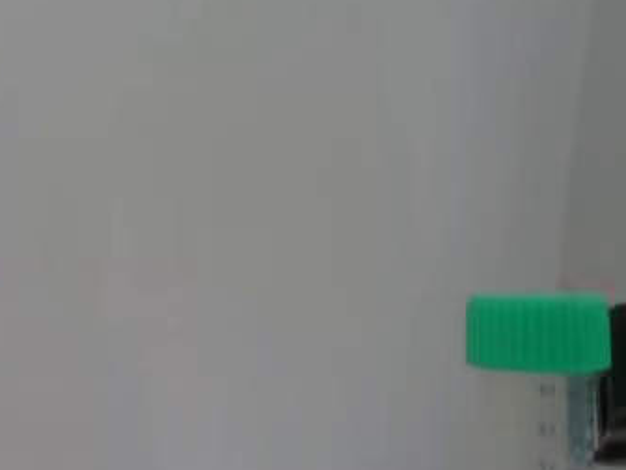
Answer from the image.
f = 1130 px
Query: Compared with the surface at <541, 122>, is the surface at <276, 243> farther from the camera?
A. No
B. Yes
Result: A.
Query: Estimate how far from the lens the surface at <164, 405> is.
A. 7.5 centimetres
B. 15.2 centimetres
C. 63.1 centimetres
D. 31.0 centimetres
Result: C.
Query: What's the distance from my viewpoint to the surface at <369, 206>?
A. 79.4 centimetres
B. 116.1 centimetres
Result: A.
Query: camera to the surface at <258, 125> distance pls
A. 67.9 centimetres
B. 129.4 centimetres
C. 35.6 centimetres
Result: A.
